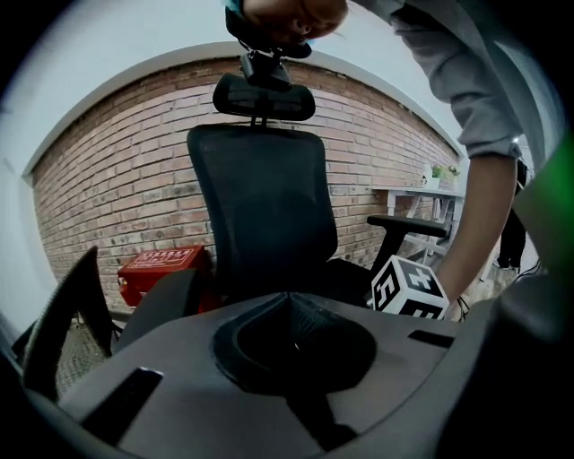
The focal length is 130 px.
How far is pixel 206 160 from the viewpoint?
1.225ft

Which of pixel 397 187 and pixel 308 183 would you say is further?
pixel 397 187

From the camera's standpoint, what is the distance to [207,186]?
1.232ft

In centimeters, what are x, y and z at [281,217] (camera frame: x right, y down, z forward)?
(-2.2, -4.5, 47.3)

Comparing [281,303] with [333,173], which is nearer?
[281,303]

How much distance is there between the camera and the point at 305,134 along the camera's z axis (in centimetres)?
53.8

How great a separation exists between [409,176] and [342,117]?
787 mm

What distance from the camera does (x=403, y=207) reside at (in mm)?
912

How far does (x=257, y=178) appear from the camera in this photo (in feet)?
1.468

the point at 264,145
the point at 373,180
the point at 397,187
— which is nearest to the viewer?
the point at 264,145

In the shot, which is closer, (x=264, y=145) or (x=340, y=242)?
(x=264, y=145)

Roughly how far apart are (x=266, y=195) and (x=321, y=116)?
0.567 meters

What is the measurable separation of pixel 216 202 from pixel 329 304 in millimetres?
416

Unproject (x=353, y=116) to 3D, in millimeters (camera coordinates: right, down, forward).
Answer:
(403, -697, 628)

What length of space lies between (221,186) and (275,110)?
35.9 centimetres

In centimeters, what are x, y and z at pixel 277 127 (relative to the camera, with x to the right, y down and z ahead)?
(-4.7, -48.9, 55.3)

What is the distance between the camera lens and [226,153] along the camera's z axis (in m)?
0.404

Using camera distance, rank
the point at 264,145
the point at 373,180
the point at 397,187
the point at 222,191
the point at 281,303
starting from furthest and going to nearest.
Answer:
1. the point at 373,180
2. the point at 397,187
3. the point at 264,145
4. the point at 222,191
5. the point at 281,303

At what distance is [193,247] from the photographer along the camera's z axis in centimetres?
55.1

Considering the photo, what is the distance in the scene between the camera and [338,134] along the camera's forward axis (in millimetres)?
638

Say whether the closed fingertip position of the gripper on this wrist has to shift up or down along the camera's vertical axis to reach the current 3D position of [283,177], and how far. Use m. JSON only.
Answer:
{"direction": "up", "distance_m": 0.249}

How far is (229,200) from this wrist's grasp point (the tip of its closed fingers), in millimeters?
384

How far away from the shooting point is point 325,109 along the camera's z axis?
0.582 m

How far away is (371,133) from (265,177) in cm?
80.1

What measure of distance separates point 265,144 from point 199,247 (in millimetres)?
528

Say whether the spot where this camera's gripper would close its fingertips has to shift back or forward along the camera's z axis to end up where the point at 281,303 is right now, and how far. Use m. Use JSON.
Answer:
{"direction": "back", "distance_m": 0.019}

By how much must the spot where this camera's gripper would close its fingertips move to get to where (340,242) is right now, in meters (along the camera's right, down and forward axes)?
(0.323, 0.024, 0.704)
